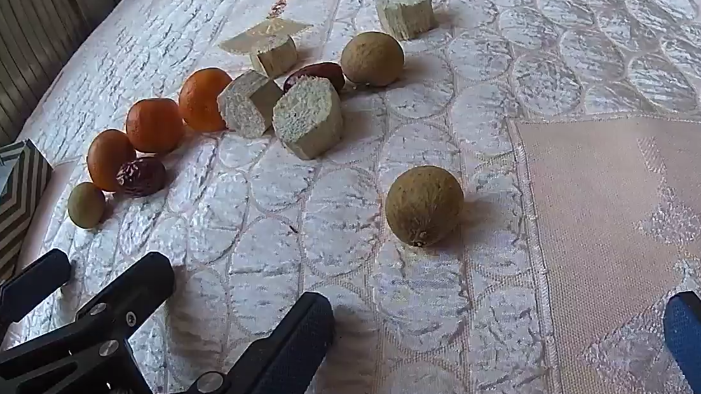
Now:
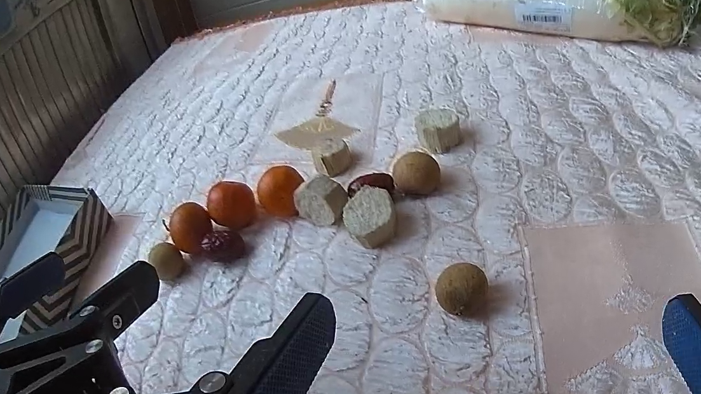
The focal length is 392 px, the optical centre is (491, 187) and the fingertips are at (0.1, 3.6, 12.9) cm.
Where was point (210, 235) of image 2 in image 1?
[125, 164]
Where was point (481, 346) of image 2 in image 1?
[455, 293]
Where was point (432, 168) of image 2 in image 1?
[392, 51]
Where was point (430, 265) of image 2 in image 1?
[384, 176]
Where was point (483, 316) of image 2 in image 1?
[456, 246]
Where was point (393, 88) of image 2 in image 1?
out of view
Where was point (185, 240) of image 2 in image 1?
[102, 175]
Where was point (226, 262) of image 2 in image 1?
[146, 197]
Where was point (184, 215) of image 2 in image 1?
[102, 145]
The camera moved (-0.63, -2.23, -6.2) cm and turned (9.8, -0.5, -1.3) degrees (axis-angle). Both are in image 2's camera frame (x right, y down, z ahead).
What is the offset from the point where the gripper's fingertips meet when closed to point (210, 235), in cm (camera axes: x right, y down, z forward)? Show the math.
Match in image 1: (125, 164)
Lens distortion: too large to triangulate
Depth: about 19.3 cm
Right of the camera: about -17.2 cm
Down from the camera: about 2.9 cm
Offset = (right, down, depth) - fingertips = (-17.2, 2.9, 19.3) - (0.1, 3.6, 12.9) = (-17.3, -0.7, 6.4) cm
Would the fingertips close on that exact spot? no
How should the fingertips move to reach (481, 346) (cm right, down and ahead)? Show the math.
Match in image 1: (455, 293)
Lens distortion: small
Without the rotation = (455, 293) rotated by (-9.8, 0.5, 1.3) degrees = (453, 368)
Shift in x = 453 - 481 = -28 px
Pixels from centre = 453 - 491 = -38 px
Depth = (focal length * move right - pixels from centre * move ahead) / shift = (392 * (-0.63) - (-38) * (-6.2)) / (-28) = (-246.96 - 235.6) / (-28) = -482.56 / (-28) = 17.2 cm
Right of the camera: about -0.5 cm
Down from the camera: about 7.4 cm
Offset = (right, down, depth) - fingertips = (-0.5, 7.4, 17.2) - (0.1, 3.6, 12.9) = (-0.6, 3.8, 4.3) cm
Would the fingertips close on that exact spot? no
